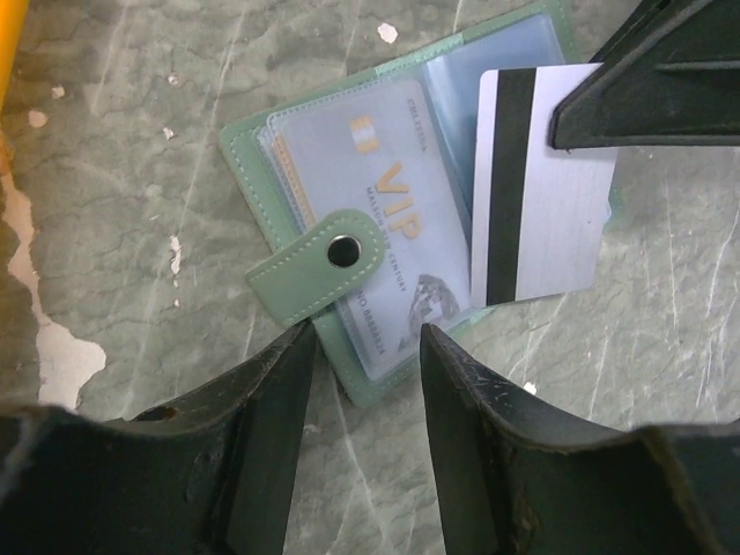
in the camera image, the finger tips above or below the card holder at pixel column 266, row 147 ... below
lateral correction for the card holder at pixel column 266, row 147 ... left: 0.034 meters
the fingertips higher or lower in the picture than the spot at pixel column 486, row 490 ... higher
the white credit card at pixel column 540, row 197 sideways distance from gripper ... right: 0.060 meters
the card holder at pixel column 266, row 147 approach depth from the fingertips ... 0.041 meters
